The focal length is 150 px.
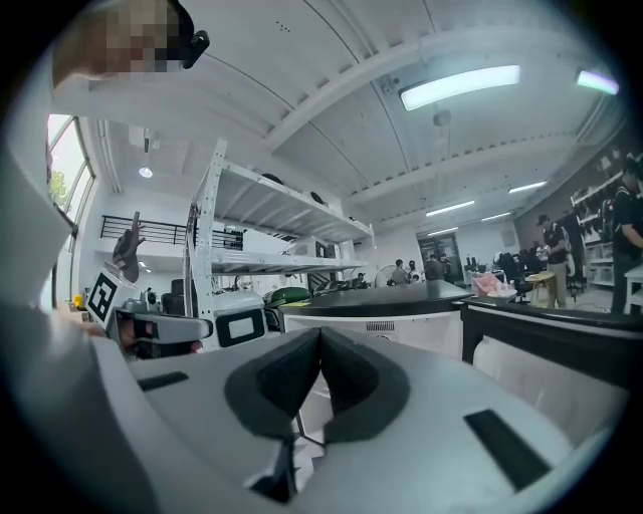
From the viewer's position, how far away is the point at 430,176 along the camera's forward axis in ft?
6.722

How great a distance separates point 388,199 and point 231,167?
10.748 ft

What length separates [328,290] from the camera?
4.904ft

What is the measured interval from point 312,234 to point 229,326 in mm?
1372

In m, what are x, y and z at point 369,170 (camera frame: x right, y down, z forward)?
(0.773, -1.369, 2.204)

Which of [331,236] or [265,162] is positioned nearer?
[265,162]

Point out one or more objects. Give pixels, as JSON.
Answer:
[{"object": "fridge", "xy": [403, 320]}]

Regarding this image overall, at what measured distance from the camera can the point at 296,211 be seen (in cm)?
115.0

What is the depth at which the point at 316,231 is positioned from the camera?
171.5 centimetres

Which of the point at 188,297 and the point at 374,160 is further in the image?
the point at 374,160

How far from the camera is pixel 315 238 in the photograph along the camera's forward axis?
4.145 feet

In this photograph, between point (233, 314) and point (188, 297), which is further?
point (188, 297)

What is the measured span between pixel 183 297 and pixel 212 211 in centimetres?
136.0

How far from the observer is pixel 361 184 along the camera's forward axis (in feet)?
8.492

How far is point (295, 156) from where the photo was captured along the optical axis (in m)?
1.790

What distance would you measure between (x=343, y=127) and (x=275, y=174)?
0.961 m

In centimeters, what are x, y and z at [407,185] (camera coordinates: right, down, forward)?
(152.0, -123.3, 233.5)

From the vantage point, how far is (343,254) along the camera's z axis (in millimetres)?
2347
